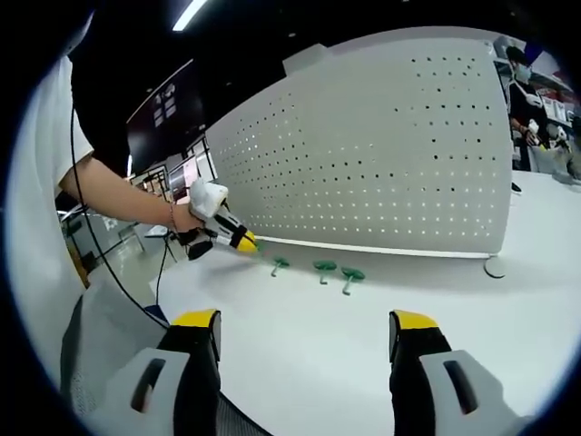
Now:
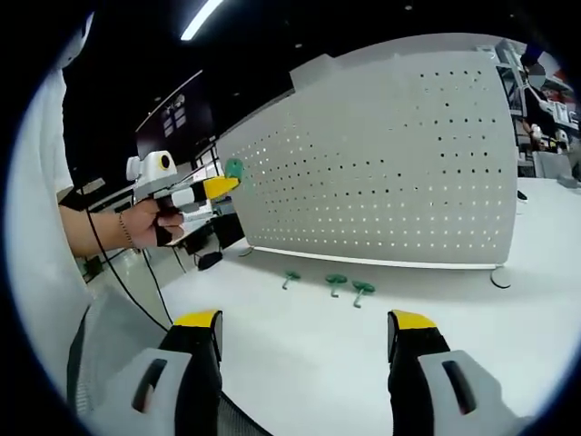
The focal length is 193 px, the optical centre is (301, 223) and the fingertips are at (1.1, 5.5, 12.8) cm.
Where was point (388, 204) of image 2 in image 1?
[379, 190]
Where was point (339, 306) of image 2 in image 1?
[328, 294]
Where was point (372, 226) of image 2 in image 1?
[362, 212]
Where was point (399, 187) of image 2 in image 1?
[390, 172]
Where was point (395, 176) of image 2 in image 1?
[385, 162]
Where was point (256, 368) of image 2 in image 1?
[247, 358]
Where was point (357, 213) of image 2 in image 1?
[346, 199]
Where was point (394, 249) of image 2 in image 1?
[384, 235]
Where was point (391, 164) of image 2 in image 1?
[382, 150]
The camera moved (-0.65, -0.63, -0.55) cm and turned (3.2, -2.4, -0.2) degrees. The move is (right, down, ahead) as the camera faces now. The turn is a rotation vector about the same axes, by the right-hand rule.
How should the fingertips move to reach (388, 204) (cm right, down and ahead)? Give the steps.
In image 1: (379, 190)
Lens distortion: small
Without the rotation = (379, 190) rotated by (-3.2, 2.4, 0.2) degrees = (388, 201)
Parallax in y = 201 - 204 = -3 px, too small to triangulate
Estimated depth ~ 31.0 cm
Right of the camera ~ 15.3 cm
Down from the camera ~ -3.2 cm
Offset = (right, down, depth) - fingertips = (15.3, -3.2, 31.0) - (1.1, 5.5, 12.8) = (14.2, -8.7, 18.2) cm
Would the fingertips close on that exact spot? no
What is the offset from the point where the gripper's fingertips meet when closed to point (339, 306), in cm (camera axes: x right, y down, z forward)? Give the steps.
In image 1: (328, 294)
Lens distortion: small
Without the rotation = (328, 294) rotated by (-3.2, 2.4, 0.2) degrees = (337, 307)
Parallax in x = 337 - 339 = -2 px, too small to triangulate
Estimated depth ~ 29.5 cm
Right of the camera ~ 6.3 cm
Down from the camera ~ 13.9 cm
Offset = (right, down, depth) - fingertips = (6.3, 13.9, 29.5) - (1.1, 5.5, 12.8) = (5.2, 8.4, 16.7) cm
Would the fingertips close on that exact spot? no
